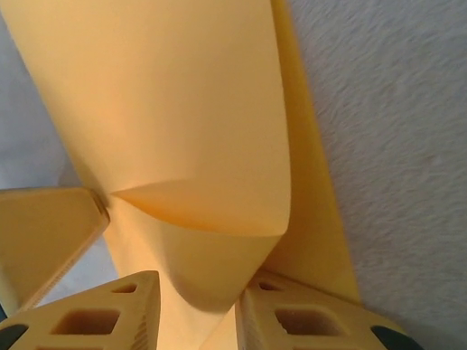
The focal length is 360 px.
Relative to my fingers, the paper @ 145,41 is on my left.
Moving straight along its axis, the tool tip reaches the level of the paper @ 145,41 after 0.018 meters.
